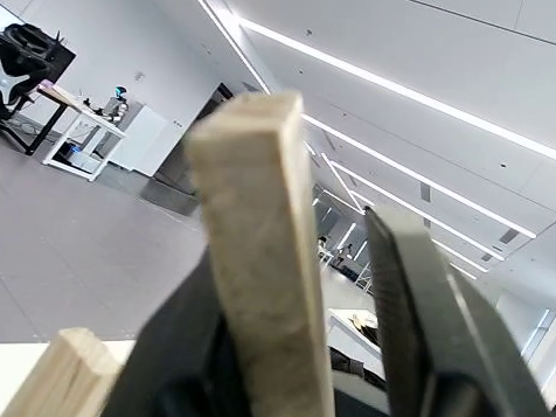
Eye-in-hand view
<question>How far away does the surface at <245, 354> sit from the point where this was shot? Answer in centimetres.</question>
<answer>6.4</answer>
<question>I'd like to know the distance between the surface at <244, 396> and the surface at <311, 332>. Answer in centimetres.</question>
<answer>1.7</answer>
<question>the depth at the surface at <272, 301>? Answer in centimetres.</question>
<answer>6.1</answer>
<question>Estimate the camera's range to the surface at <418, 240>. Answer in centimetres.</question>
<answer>7.3</answer>
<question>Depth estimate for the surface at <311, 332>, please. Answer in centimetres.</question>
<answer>6.5</answer>
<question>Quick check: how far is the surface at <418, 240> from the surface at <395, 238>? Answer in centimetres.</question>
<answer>0.5</answer>
